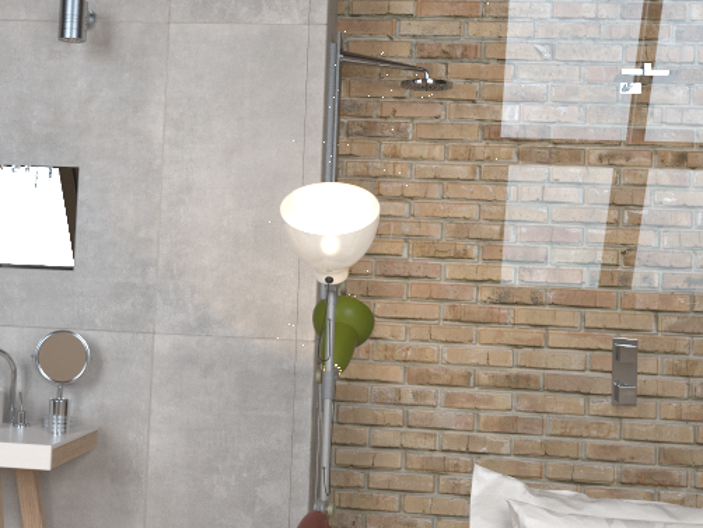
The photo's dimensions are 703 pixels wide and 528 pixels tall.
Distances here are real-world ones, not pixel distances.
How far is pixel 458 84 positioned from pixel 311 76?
45 cm

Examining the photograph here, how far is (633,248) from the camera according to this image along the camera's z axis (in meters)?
3.71

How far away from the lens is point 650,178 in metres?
3.71

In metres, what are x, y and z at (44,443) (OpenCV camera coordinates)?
(-0.97, 0.57, 3.91)

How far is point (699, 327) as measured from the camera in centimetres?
369

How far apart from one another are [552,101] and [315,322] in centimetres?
97

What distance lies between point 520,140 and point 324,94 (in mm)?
604

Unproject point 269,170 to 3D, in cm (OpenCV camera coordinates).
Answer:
(-29, -34, 442)

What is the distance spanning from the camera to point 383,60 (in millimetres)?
3763

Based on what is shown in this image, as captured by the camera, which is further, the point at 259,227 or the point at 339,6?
the point at 259,227

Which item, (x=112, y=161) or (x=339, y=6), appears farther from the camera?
(x=112, y=161)

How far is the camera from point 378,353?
3750 millimetres

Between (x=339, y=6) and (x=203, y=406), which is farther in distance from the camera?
(x=203, y=406)

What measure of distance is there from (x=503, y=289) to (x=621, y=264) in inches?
13.6

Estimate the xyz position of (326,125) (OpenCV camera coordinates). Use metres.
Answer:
(-0.07, -0.42, 3.77)

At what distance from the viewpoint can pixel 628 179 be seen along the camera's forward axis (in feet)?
12.2

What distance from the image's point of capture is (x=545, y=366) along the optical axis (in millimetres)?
3719

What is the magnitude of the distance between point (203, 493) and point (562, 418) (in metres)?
1.38

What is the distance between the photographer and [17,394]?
4.46 metres

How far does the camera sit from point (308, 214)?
3.36 m

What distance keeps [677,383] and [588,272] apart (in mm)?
399
